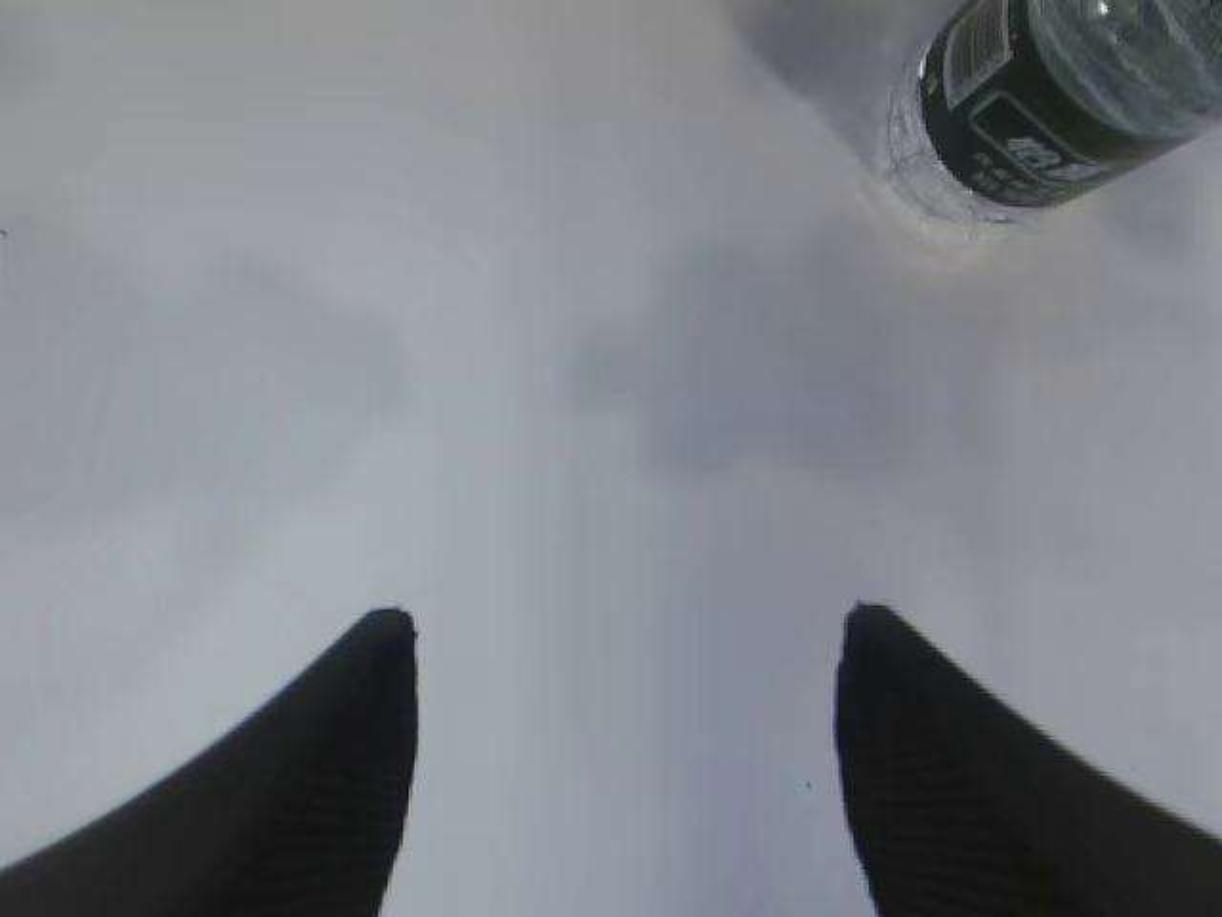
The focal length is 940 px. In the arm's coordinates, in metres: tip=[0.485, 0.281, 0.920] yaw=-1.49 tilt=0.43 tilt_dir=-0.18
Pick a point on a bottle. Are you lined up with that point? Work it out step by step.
Bottle: pixel (1033, 100)
Going straight down, the gripper lands at: (559, 563)
Gap right in the image ≈ 0.098 m
Gap up in the image ≈ 0.108 m
Image right, in the arm's axes = (cos(yaw), sin(yaw)) = (cos(-1.49), sin(-1.49)) = (0.081, -0.997)
Image up, in the arm's axes = (-sin(yaw), cos(yaw)) = (0.997, 0.081)
Move = gap right × image right + gap up × image up = 0.098 × (0.081, -0.997) + 0.108 × (0.997, 0.081) = (0.116, -0.089) m
New position = tip + move = (0.485, 0.281) + (0.116, -0.089) = (0.601, 0.192) m
Length of the move = √(0.116² + (-0.089)²) = 0.146 m
Lined up (within 0.02 m)? 0.146 ≥ 0.02, so no
